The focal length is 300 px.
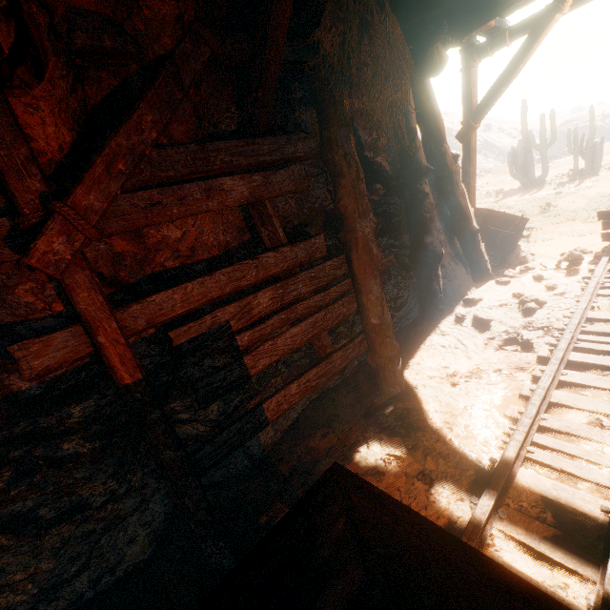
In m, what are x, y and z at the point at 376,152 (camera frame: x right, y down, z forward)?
(0.97, -2.07, 4.16)

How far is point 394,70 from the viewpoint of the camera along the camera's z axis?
2.89 metres

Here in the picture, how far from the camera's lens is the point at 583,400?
3072 mm

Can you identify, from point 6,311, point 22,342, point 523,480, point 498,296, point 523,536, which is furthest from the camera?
point 498,296

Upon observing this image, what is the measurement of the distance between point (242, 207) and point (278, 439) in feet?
9.49

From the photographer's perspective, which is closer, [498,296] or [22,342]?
[22,342]

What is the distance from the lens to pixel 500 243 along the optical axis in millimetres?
7031

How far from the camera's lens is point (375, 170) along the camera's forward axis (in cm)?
430

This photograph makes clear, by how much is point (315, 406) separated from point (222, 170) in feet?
10.7

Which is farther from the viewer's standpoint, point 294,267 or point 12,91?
point 294,267

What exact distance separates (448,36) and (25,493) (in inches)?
251

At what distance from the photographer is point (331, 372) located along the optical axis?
3484mm

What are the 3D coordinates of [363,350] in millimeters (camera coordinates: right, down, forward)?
(736, 568, 3828)

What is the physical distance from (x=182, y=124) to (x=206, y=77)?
47 cm

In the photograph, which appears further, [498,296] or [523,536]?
[498,296]

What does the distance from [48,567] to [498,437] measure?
4.20 metres

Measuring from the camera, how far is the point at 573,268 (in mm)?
6125

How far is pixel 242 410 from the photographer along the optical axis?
3.57 metres

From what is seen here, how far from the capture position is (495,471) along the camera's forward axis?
8.44ft

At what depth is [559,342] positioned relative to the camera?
3.85 metres

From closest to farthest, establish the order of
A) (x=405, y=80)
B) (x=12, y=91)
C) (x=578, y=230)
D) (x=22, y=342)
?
1. (x=12, y=91)
2. (x=22, y=342)
3. (x=405, y=80)
4. (x=578, y=230)

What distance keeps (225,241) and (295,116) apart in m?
1.66

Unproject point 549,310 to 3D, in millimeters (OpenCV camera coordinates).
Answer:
(3792, 81, 4730)
